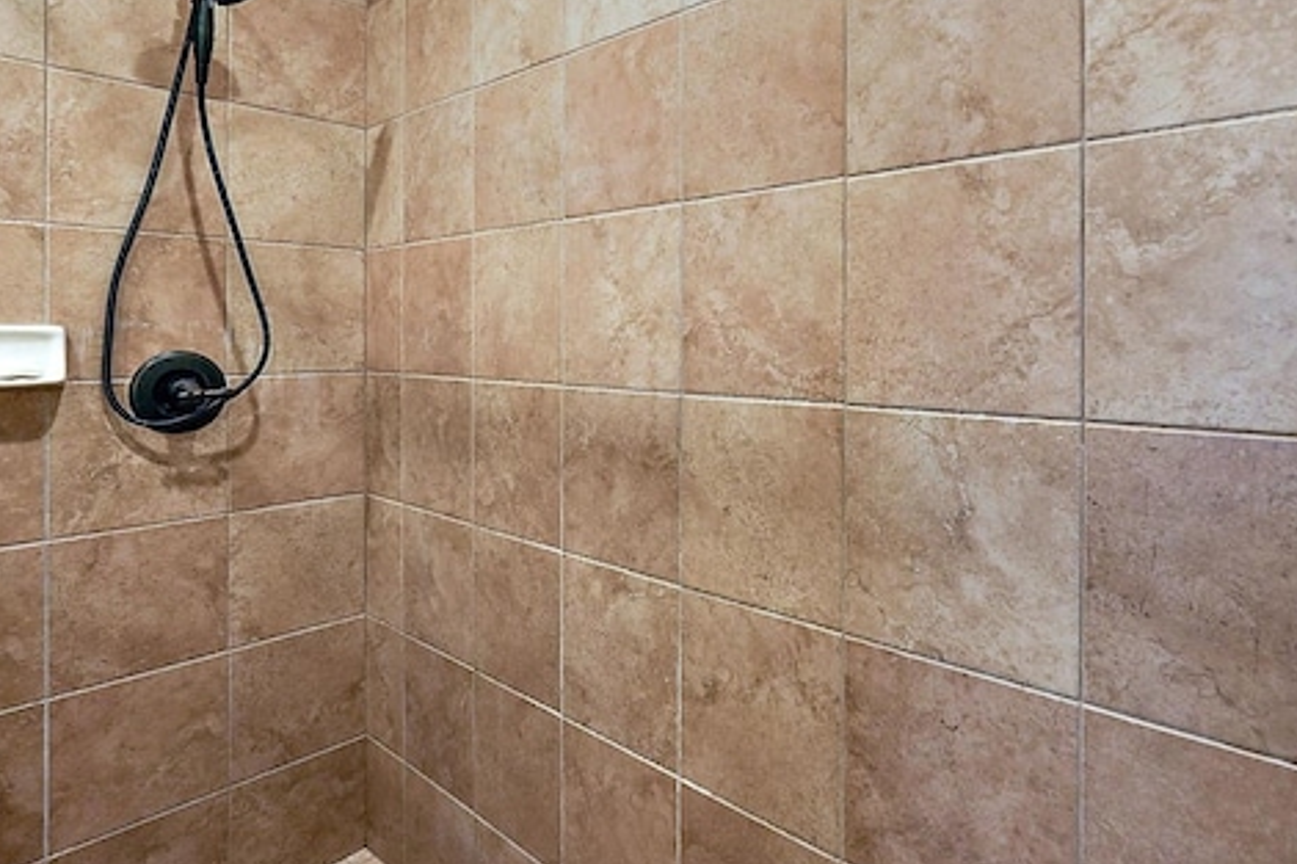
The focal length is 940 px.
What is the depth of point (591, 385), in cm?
136.5
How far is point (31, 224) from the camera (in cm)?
144.6
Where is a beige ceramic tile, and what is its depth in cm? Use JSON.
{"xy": [1281, 600], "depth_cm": 83.4}
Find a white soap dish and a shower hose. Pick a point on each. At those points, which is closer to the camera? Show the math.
White soap dish: at (4, 354), depth ≈ 141.0 cm
Shower hose: at (183, 371), depth ≈ 158.1 cm
Compare the depths: 141.0 < 158.1
Closer to the camera: white soap dish
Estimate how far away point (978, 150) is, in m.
0.988
